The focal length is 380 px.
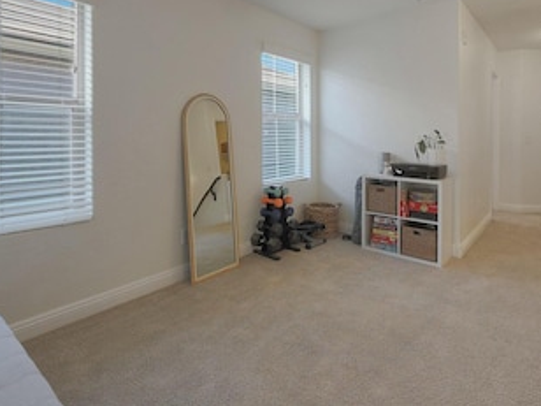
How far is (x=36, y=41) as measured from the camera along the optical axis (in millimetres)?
2192

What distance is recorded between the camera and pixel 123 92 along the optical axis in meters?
2.62

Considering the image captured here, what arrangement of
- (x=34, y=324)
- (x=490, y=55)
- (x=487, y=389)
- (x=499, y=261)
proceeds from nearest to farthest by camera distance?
(x=487, y=389)
(x=34, y=324)
(x=499, y=261)
(x=490, y=55)

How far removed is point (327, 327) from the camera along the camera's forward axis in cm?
254

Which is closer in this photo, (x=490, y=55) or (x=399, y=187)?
(x=399, y=187)

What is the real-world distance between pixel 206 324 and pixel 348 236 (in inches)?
91.1

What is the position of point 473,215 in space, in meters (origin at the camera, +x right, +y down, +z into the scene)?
(2.26, 0.08, 4.29)

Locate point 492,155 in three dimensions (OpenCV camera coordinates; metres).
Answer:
(3.31, -0.78, 5.58)

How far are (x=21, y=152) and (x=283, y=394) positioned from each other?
1.99 meters

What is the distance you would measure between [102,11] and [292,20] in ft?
7.22

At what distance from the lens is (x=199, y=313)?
2723 mm

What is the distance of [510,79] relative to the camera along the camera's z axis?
18.3 ft

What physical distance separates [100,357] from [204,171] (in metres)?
1.59

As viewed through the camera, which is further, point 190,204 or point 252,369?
point 190,204

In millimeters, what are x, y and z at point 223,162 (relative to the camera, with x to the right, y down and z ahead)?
(-439, -419, 3478)

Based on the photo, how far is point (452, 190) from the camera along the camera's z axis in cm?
365

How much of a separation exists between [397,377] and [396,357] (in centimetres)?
17

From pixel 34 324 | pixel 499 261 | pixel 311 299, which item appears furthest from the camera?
pixel 499 261

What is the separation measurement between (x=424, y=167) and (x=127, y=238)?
2668mm

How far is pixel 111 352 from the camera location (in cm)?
229

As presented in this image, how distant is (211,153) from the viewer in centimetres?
335

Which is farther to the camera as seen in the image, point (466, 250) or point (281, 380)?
point (466, 250)

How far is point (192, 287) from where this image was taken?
3150 mm
